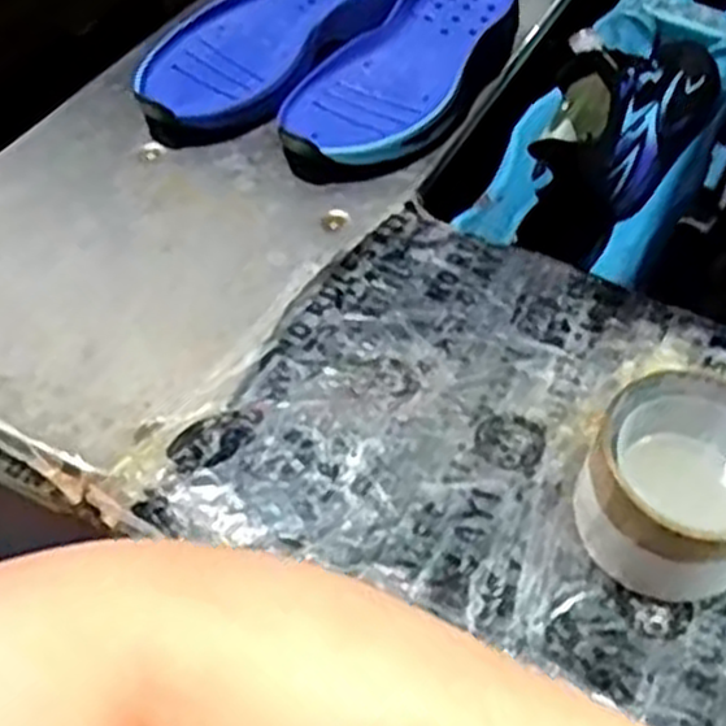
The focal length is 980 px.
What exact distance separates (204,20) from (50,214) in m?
0.18

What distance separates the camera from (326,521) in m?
0.42

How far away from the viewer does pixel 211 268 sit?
526 millimetres

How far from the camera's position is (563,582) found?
0.41 metres

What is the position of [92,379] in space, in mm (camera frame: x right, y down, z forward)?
(-127, 7, 476)

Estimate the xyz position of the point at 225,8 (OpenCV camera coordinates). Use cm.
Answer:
(-9.2, -23.8, 64.9)

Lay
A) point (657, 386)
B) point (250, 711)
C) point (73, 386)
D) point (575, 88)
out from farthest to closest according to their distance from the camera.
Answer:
point (575, 88) > point (73, 386) > point (657, 386) > point (250, 711)

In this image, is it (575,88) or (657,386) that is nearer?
(657,386)

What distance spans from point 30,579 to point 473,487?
0.24 metres

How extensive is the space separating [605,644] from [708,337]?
0.18 meters

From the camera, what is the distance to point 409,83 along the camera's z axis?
59.8cm

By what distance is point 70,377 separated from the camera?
47.4cm

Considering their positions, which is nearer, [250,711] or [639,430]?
[250,711]

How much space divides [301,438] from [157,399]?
7.4cm

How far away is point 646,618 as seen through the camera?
39.8 centimetres

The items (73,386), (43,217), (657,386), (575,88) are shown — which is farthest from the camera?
(575,88)

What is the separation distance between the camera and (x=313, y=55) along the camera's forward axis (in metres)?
0.61

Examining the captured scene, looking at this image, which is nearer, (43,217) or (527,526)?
(527,526)

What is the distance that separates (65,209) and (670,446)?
0.35 meters

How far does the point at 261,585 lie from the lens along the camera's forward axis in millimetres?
242

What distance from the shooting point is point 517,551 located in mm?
409

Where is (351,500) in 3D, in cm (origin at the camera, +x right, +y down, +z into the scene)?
(-0.5, 5.9, 42.9)

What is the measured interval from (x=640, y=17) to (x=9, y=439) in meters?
0.56
